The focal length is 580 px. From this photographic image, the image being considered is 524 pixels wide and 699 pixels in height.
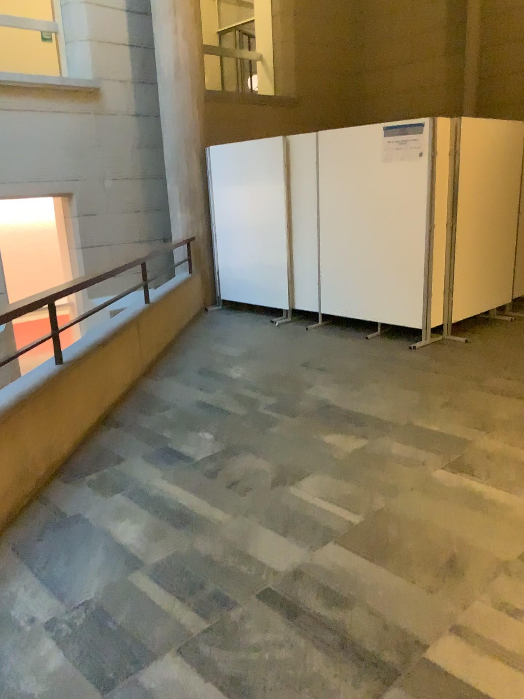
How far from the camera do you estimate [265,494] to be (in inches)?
112

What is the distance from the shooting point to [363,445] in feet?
10.9

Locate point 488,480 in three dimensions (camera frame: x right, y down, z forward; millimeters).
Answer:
(1120, 682, 2852)

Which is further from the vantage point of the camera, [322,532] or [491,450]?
[491,450]

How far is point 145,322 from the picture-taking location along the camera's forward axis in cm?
496

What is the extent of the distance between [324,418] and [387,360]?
1.31 metres

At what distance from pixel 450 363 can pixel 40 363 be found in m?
3.12

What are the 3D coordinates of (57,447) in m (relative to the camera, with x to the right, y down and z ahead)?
(-1.12, 0.58, 3.19)

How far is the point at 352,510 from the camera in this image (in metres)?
2.66

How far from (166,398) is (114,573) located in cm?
197

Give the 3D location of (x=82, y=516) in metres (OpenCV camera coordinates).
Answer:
(-0.84, 0.82, 2.71)

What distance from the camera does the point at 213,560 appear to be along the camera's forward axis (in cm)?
236

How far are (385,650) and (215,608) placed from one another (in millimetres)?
601

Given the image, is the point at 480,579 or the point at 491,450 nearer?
the point at 480,579

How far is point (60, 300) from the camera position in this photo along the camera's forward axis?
3.51 meters

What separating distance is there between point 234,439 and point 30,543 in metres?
1.32

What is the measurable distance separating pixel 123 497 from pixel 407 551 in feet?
4.54

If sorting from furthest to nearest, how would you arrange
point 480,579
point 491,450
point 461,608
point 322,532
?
point 491,450 → point 322,532 → point 480,579 → point 461,608

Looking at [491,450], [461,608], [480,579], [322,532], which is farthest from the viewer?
[491,450]

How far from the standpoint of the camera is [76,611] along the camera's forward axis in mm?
2094

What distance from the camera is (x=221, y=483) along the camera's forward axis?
2979 mm

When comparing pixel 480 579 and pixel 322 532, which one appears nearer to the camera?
pixel 480 579

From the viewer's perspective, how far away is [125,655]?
1887 millimetres
